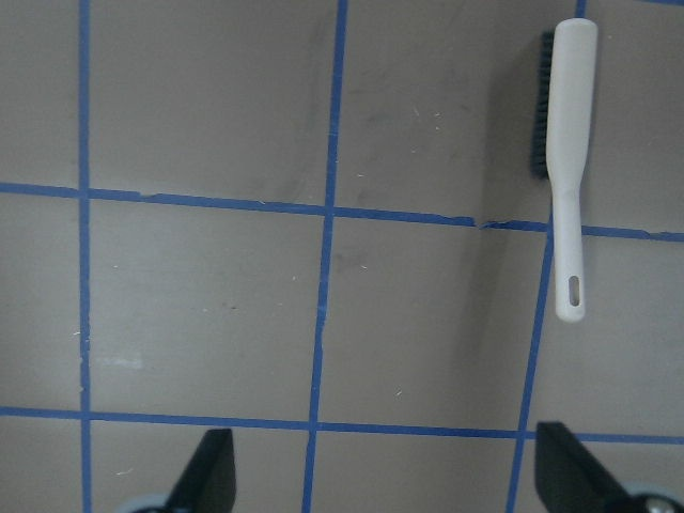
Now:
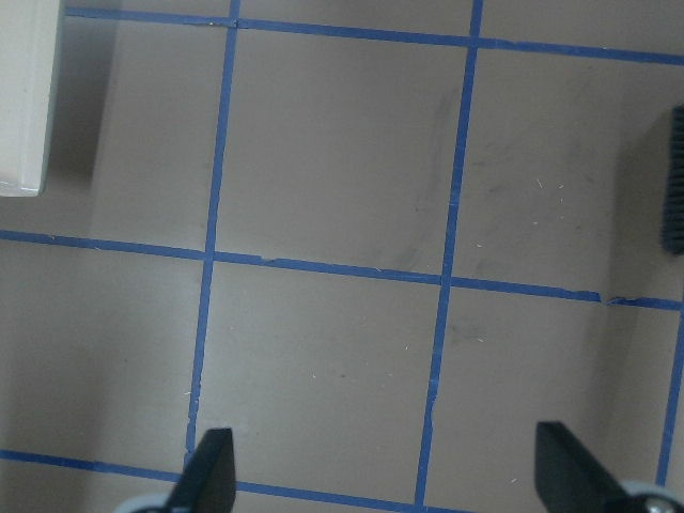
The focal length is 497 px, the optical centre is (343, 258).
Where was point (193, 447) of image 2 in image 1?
[88, 385]
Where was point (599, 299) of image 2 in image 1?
[473, 224]
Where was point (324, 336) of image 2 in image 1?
[211, 270]
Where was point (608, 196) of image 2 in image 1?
[482, 123]
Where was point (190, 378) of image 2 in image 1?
[78, 319]
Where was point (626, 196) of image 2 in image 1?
[499, 122]
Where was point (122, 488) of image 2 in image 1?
[19, 430]
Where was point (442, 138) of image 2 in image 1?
[320, 65]
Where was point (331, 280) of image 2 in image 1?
[215, 214]
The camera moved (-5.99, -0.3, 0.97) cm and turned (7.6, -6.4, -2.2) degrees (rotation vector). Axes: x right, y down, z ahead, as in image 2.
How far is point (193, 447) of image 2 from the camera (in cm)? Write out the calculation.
Match in image 1: (88, 385)
Lens distortion: small
Corrected for the turn = (88, 385) rotated by (-7.6, 6.4, 2.2) degrees = (140, 441)
Disparity in x = 140 - 193 = -53 px
Pixels from centre = 140 - 343 = -203 px
Depth = (focal length * move right - pixels from centre * move ahead) / disparity = (497 * (-5.99) - (-203) * 0.97) / (-53) = (-2977.03 - (-196.91)) / (-53) = -2780.12 / (-53) = 52.5 cm
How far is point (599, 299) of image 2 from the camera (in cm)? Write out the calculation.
Match in image 1: (473, 224)
Lens distortion: small
Corrected for the turn = (473, 224) rotated by (-7.6, 6.4, 2.2) degrees = (534, 296)
Disparity in x = 534 - 599 = -65 px
Pixels from centre = 534 - 343 = 191 px
Depth = (focal length * move right - pixels from centre * move ahead) / disparity = (497 * (-5.99) - 191 * 0.97) / (-65) = (-2977.03 - 185.27) / (-65) = -3162.3 / (-65) = 48.7 cm
